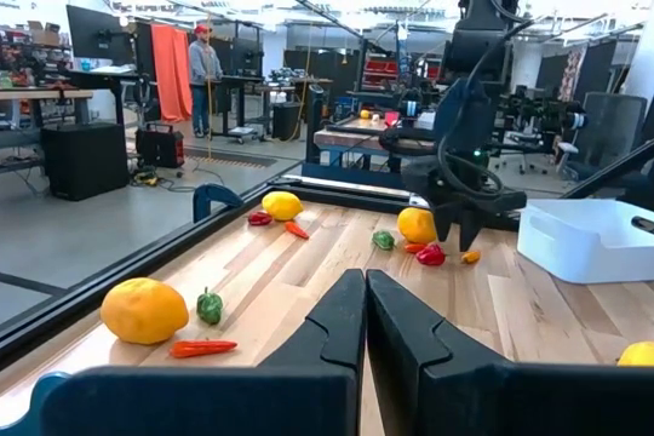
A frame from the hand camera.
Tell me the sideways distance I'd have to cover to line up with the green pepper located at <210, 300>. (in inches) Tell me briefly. Best guess: 5.3 in left.
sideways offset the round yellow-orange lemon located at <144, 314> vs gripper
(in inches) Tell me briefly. Looks like 6.8 in left.
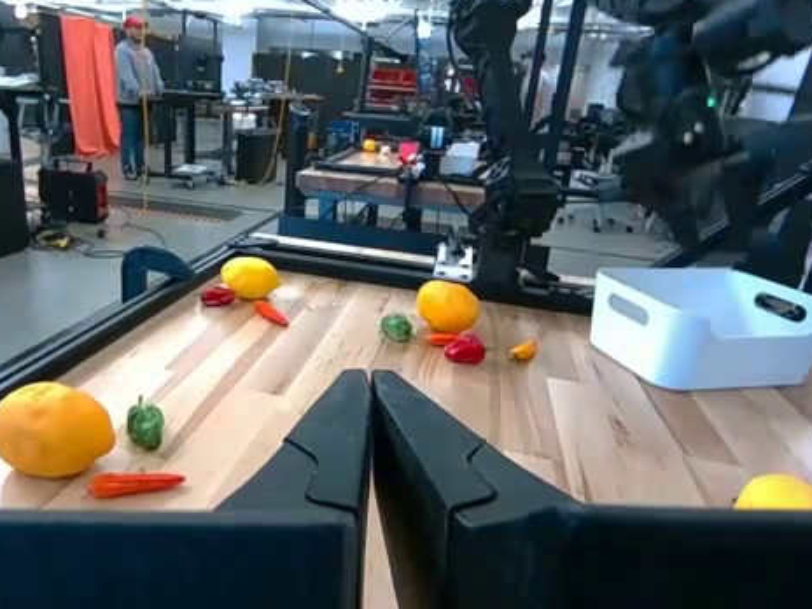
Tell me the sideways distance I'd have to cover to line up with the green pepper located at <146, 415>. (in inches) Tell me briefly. Best guess: 5.3 in left.
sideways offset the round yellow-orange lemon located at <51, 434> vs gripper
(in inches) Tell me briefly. Looks like 6.8 in left.
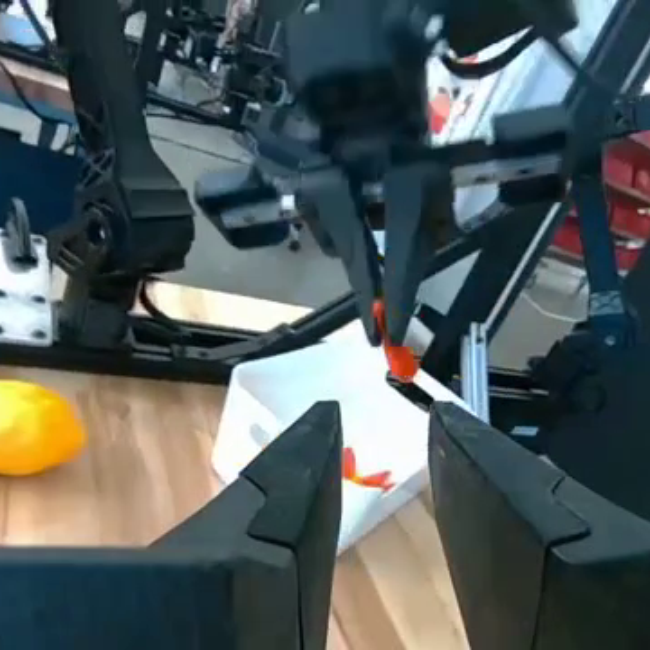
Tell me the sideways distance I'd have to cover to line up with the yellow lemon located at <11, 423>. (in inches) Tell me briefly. Best guess: 8.1 in left.
